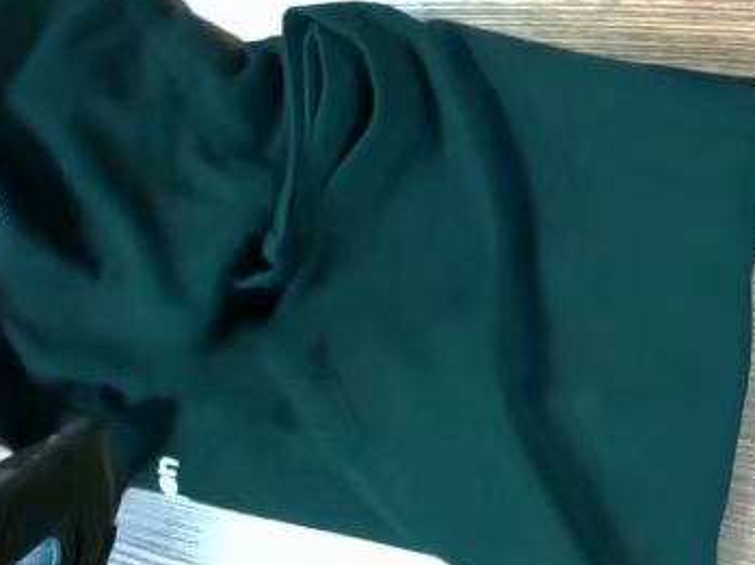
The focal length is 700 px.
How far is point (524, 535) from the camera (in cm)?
26.5
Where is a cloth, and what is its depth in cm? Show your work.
Position in the image: (353, 245)
Edges: (245, 512), (345, 5)
Size in the image = √((345 - 245)² + (512 - 5)²) = 517 px
Actual size ≈ 22.1 cm
Depth = focal length · actual size / size in the image = 700 · 22.1 / 517 = 29.9 cm
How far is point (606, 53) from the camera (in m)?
0.262
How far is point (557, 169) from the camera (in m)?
0.260
